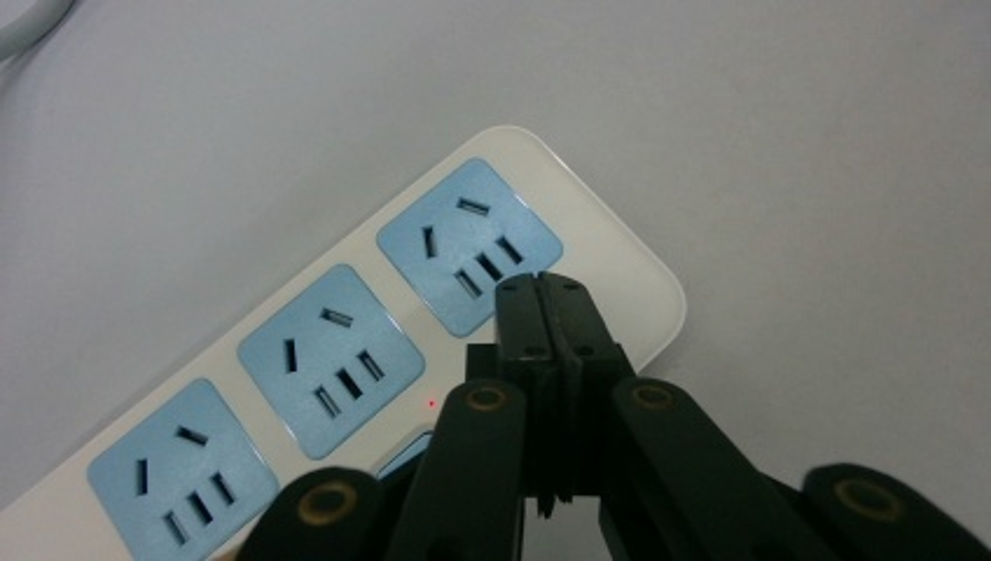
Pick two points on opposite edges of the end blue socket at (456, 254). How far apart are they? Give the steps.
Real span ≈ 3.5 cm
Opposite edges: (414, 291), (521, 200)
Apparent span = sqrt((521 - 414)^2 + (291 - 200)^2) = 140 px
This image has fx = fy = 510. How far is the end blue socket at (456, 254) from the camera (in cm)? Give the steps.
Depth = focal length * real span / apparent span = 510 * 3.5 / 140 = 12.8 cm
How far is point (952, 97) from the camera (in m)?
0.163
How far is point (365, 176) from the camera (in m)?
0.165
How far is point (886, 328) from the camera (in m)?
0.146
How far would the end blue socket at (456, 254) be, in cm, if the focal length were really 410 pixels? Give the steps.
Depth = focal length * real span / apparent span = 410 * 3.5 / 140 = 10.2 cm
